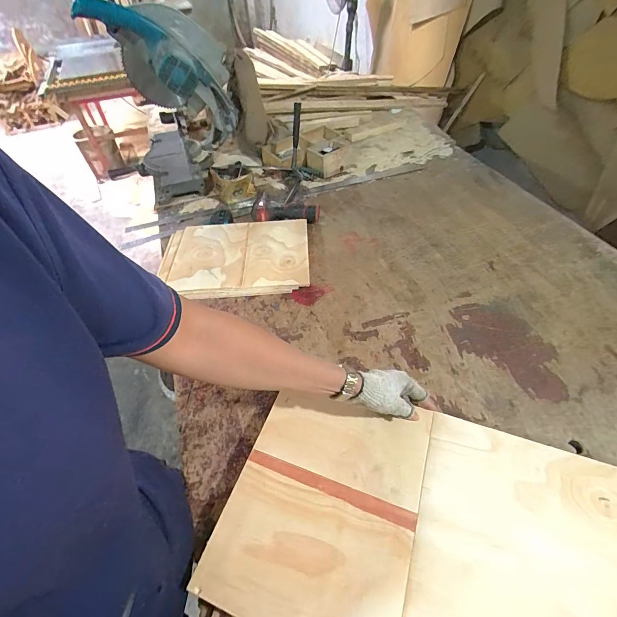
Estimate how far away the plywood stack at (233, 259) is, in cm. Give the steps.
Edge pixels: (159, 264), (309, 256)
Physical size ≈ 38.8 cm
Apparent size = √((309 − 159)² + (264 − 256)²) = 150 px
Focal length ≈ 340 px
Distance from the camera = focal length × physical size ÷ apparent size = 340 × 38.8 ÷ 150 = 87.9 cm
